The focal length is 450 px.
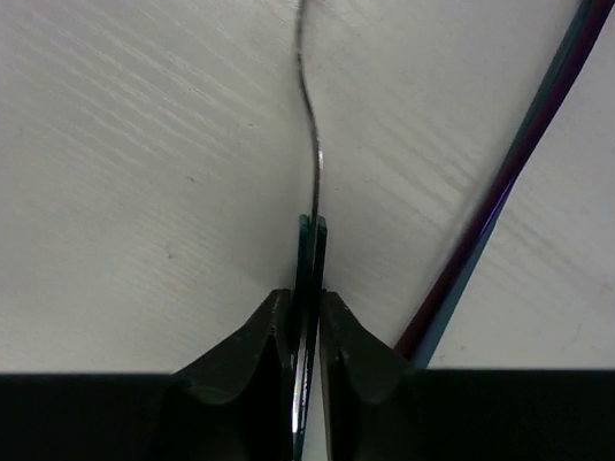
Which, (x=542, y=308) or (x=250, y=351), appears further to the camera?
(x=542, y=308)

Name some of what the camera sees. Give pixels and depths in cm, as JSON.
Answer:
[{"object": "silver utensil", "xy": [316, 170], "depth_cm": 13.6}, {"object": "table", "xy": [113, 136], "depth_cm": 13.0}]

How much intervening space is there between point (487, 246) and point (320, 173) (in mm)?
60

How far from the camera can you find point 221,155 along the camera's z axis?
0.439ft

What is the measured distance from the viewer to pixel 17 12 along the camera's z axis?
0.119 metres

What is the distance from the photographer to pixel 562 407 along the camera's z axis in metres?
0.032

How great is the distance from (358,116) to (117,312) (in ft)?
0.323

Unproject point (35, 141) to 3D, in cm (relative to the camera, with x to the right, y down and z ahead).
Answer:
(-7.9, -2.6, 12.9)

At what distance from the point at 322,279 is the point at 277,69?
0.215 ft

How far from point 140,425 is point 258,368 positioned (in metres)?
0.049

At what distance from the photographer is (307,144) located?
0.440ft

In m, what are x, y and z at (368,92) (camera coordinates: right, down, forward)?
(0.017, -0.040, 0.131)

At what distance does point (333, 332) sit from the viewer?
103mm

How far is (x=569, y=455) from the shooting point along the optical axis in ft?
0.097

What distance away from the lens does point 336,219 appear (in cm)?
14.2

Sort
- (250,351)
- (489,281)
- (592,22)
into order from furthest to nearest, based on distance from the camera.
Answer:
(489,281)
(592,22)
(250,351)

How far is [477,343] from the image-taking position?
158 mm

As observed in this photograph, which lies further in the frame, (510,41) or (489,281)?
(489,281)
